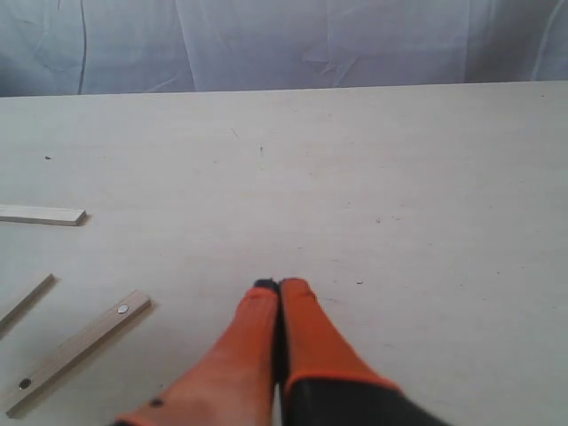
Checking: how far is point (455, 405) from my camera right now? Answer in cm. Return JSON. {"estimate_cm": 26.6}
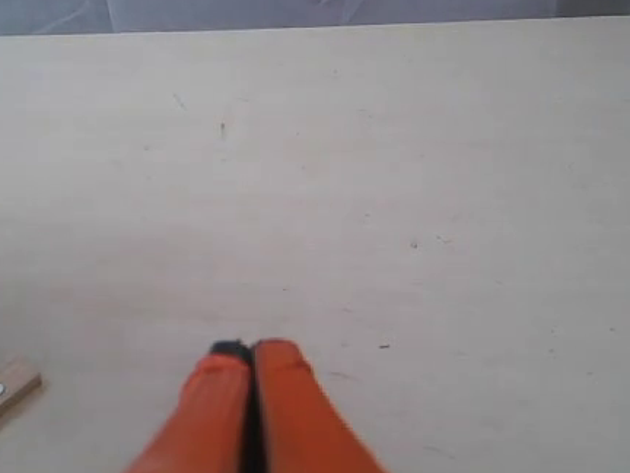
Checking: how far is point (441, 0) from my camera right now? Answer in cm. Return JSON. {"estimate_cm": 76.0}
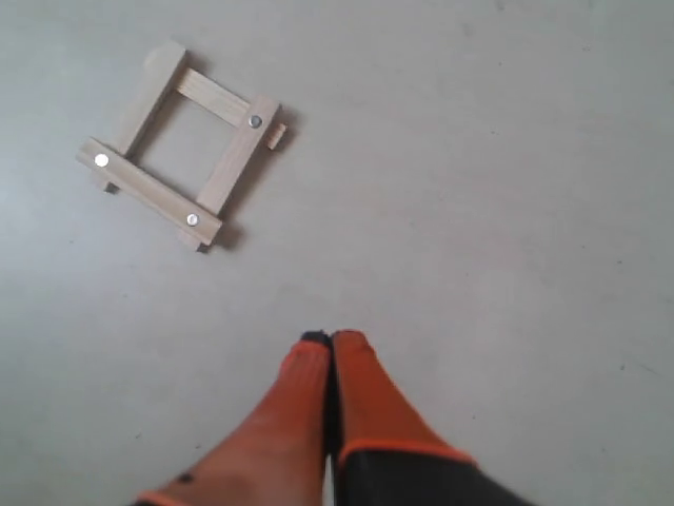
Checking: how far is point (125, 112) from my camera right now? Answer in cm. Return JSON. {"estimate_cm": 35.5}
